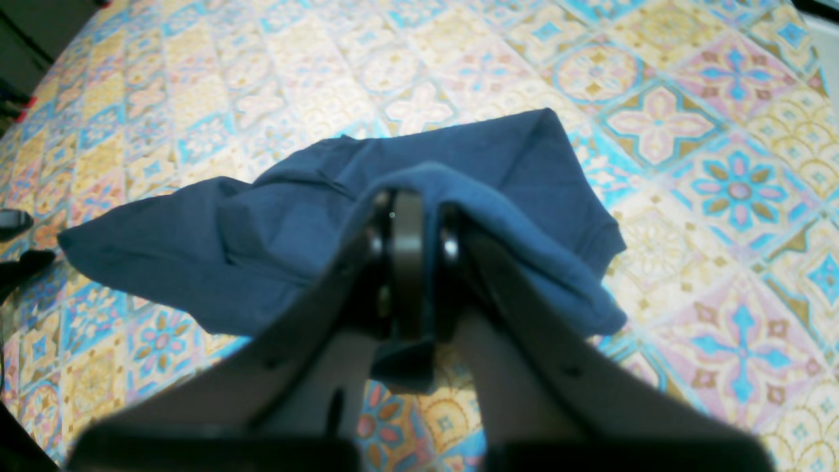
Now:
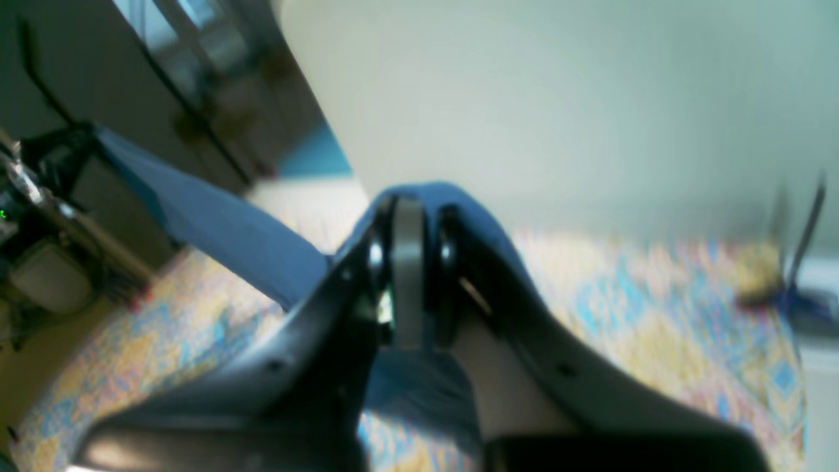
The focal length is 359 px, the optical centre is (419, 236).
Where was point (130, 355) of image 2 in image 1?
[18, 163]
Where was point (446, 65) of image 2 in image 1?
out of view
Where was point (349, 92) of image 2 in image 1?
out of view
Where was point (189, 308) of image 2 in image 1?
[81, 103]
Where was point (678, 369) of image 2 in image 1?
[695, 47]
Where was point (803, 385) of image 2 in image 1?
[832, 39]
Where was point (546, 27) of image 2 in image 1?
out of view
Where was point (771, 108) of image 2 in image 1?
out of view
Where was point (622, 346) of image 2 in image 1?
[632, 37]
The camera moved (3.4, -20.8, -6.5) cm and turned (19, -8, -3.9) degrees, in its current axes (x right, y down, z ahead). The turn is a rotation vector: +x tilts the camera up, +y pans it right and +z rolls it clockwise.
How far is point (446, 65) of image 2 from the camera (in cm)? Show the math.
In image 1: out of view, so can't triangulate
Depth ≈ 52.0 cm
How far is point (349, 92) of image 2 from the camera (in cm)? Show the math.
In image 1: out of view, so can't triangulate
Depth ≈ 62.1 cm
